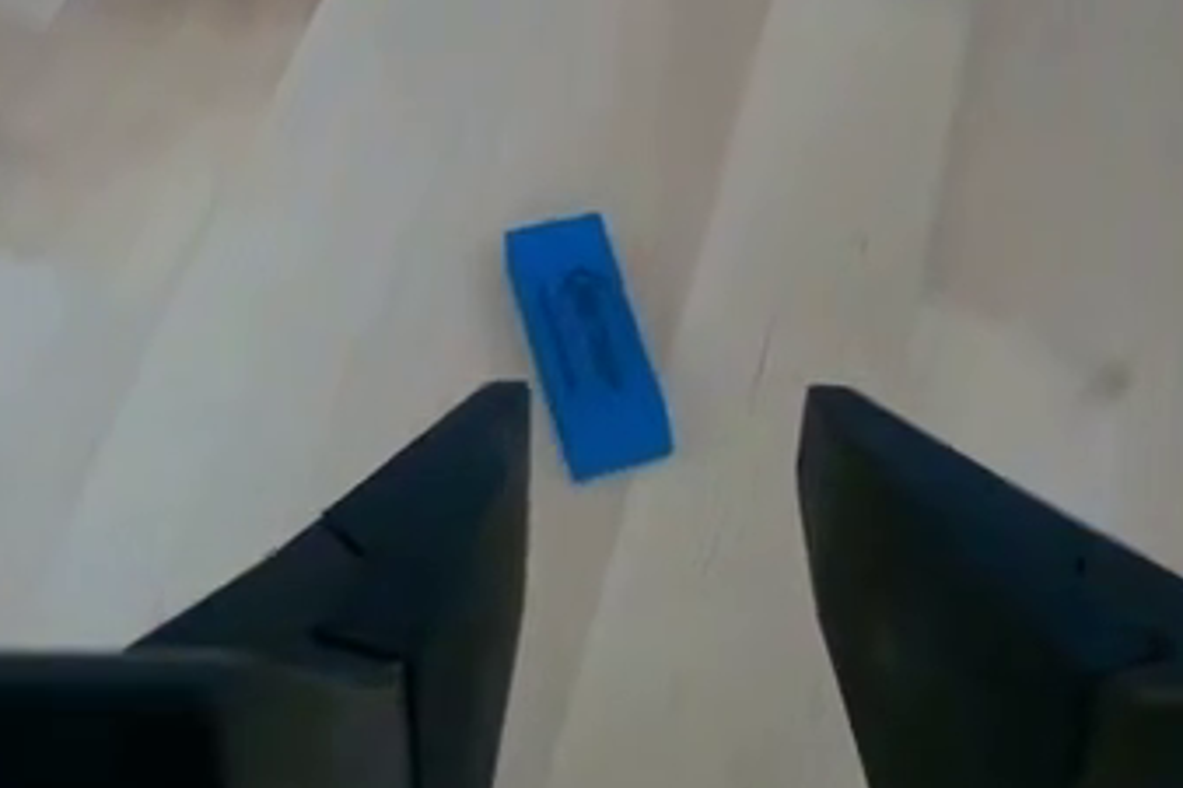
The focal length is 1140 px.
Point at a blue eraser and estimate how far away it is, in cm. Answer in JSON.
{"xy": [586, 344], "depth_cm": 21.7}
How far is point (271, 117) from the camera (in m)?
0.23
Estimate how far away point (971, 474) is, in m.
0.09
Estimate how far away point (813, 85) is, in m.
0.25
